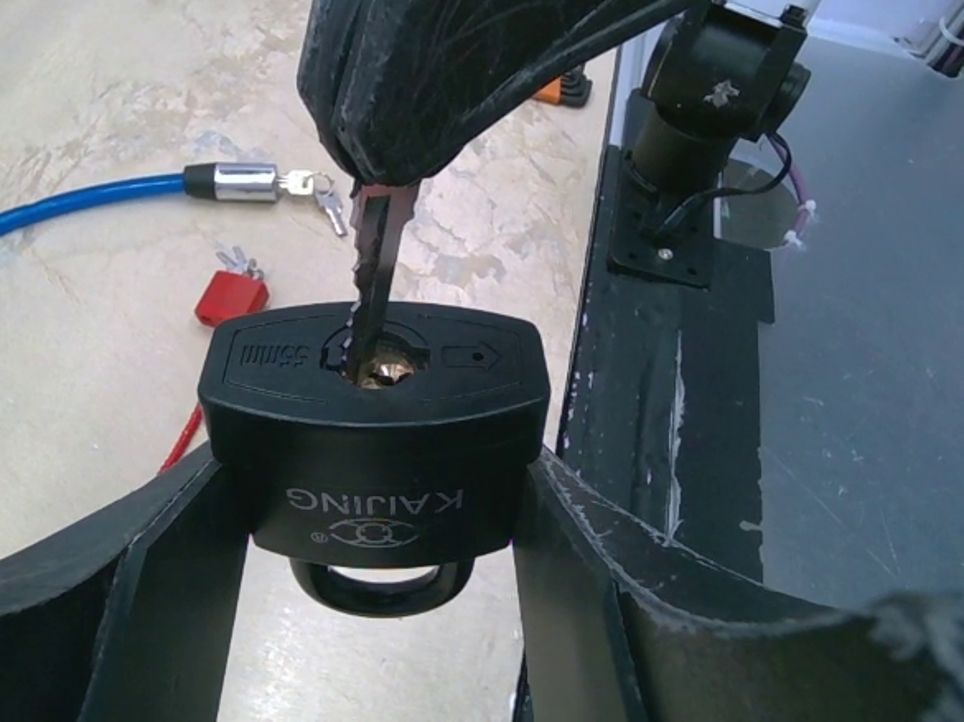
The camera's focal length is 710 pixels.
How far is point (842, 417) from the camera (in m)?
0.423
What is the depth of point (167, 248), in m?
0.454
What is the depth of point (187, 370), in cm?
40.5
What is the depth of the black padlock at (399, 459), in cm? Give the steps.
Actual size: about 5.4 cm
Endpoints: (216, 459), (534, 459)
Size in the image = 534 - 216 = 318 px
Distance = focal length * actual size / size in the image = 710 * 5.4 / 318 = 12.1 cm
